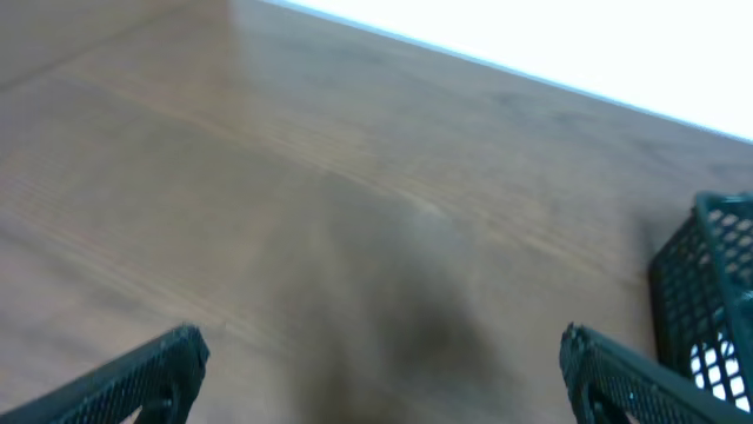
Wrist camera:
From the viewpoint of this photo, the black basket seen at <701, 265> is 0.296 m away.
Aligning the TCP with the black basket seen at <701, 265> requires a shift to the right.
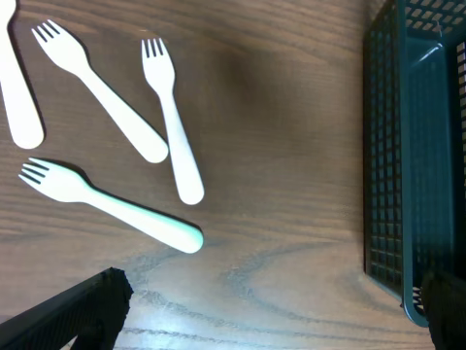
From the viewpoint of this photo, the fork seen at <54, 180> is 0.254 m away.
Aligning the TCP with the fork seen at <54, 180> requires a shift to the left.
